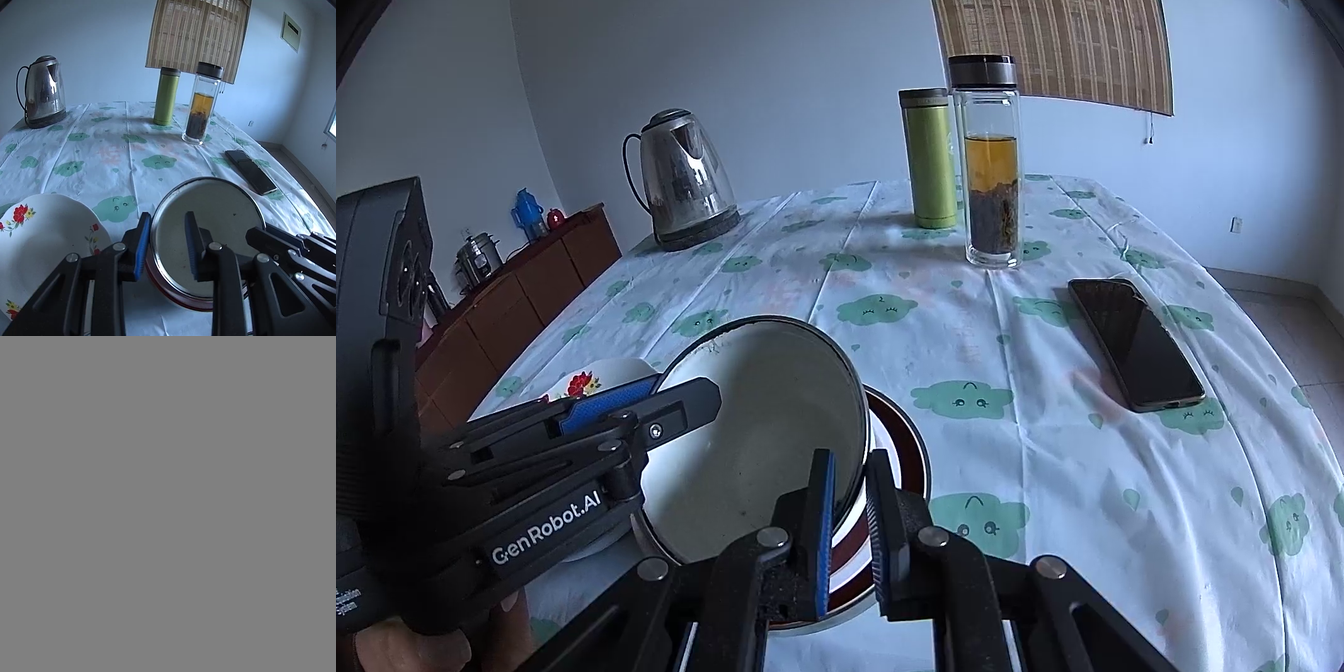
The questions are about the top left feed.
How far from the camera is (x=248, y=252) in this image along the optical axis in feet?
0.372

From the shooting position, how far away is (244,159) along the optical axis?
38.8 cm

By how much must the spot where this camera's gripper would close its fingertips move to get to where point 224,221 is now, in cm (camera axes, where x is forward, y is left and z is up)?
(0.4, -5.1, -0.7)

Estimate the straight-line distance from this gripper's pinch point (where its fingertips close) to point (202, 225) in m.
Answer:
0.033

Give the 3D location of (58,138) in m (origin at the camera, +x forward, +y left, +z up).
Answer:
(0.346, 0.292, 0.084)

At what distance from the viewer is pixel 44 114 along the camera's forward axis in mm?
385

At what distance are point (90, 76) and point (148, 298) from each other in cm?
181.8

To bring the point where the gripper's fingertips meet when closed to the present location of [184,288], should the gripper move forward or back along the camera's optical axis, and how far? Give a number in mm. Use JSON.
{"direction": "back", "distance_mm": 38}

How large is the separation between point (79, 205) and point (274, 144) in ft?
11.161

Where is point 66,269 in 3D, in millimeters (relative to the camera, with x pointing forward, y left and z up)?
(53, 50, -48)

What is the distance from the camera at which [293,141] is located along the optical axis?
2421 millimetres

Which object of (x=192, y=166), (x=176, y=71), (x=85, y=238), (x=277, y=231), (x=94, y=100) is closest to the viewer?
(x=277, y=231)

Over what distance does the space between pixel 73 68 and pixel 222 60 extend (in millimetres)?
1709

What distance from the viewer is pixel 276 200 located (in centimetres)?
28.9

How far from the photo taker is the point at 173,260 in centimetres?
10.8

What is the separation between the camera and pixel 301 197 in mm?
312

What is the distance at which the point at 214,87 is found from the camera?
1.099ft

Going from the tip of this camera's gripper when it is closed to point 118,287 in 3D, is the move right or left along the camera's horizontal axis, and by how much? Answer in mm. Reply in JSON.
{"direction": "left", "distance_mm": 22}

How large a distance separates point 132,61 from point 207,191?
171.8 centimetres

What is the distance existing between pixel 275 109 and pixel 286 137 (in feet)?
2.788

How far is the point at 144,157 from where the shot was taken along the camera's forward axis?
330 millimetres

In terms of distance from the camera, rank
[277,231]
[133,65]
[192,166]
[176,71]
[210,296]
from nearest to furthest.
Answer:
[210,296], [277,231], [192,166], [176,71], [133,65]

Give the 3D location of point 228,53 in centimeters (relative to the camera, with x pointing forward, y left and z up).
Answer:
(149.1, -74.2, 144.9)

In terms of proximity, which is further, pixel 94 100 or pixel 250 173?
pixel 94 100

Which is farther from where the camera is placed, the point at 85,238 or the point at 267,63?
the point at 267,63

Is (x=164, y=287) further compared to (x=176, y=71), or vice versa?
(x=176, y=71)

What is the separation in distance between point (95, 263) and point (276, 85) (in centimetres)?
289.9
